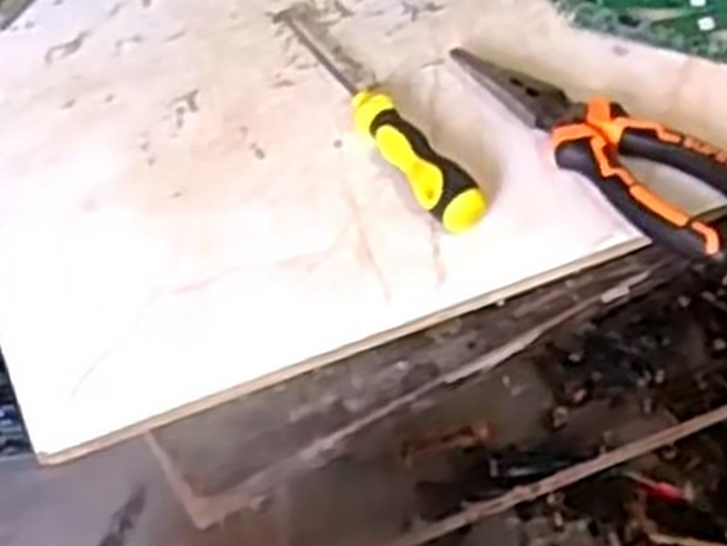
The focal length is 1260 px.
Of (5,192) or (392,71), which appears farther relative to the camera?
(392,71)

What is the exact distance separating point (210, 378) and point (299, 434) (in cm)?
3.9

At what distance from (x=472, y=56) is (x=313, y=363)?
0.561ft

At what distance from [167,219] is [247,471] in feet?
0.38

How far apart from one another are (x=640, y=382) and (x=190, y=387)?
22.67 inches

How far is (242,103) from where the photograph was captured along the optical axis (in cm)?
55.0

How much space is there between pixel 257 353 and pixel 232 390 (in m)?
0.02

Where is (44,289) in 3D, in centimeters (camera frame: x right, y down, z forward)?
(-12.1, 0.6, 48.1)

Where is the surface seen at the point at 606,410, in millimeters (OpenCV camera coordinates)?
(185, 105, 955)

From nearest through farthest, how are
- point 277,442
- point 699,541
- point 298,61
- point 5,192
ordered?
point 277,442, point 5,192, point 298,61, point 699,541

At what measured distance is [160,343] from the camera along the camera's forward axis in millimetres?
472

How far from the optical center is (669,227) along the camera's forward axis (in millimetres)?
495

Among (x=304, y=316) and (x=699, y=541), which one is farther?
(x=699, y=541)

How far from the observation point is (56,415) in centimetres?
44.8

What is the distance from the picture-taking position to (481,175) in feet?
1.73

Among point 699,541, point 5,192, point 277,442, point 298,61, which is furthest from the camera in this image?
point 699,541

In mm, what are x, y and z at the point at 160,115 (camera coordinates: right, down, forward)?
(-88, -68, 545)

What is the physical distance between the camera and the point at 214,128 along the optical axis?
0.54 metres

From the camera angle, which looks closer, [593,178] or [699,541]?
[593,178]

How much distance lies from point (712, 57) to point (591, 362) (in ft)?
1.44

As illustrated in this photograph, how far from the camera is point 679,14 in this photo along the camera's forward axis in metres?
0.58

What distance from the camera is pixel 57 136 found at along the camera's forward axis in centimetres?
53.6

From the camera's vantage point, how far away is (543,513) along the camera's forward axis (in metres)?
0.90
